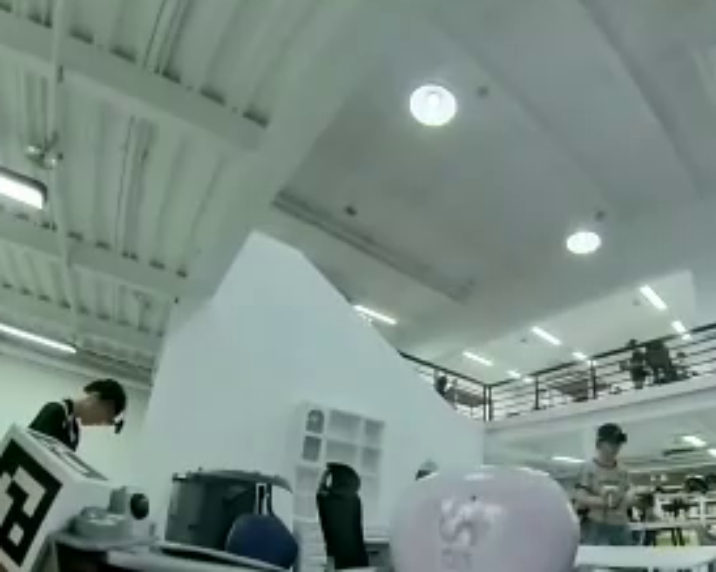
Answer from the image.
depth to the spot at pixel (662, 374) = 4577 mm
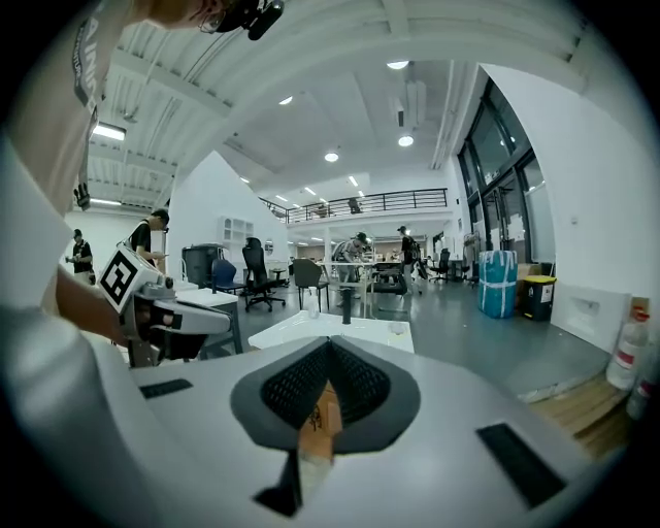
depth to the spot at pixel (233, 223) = 3543 mm
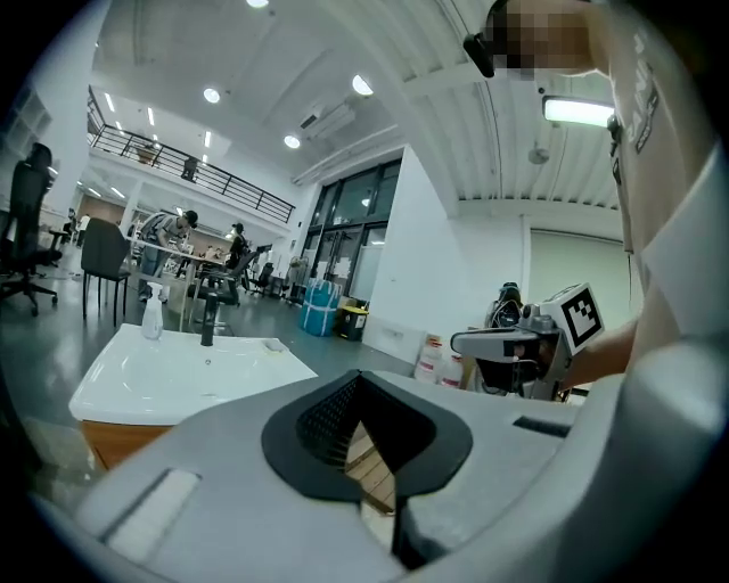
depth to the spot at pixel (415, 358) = 2355 mm
